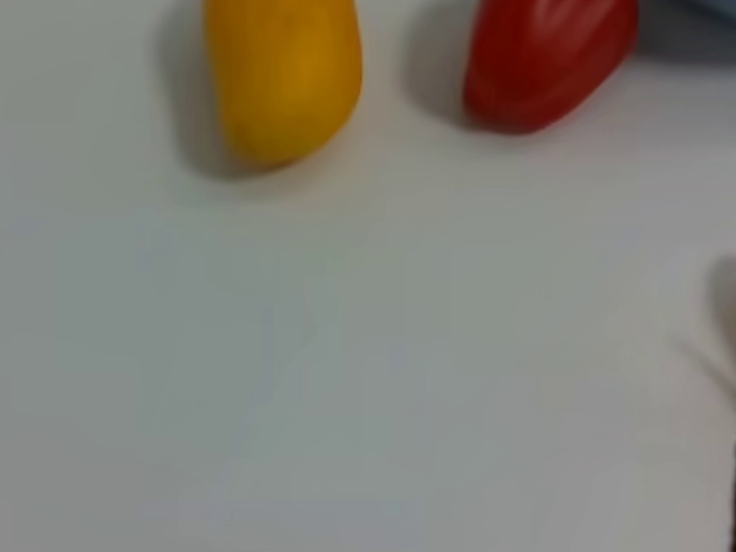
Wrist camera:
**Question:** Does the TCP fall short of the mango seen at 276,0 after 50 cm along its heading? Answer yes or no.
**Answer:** No.

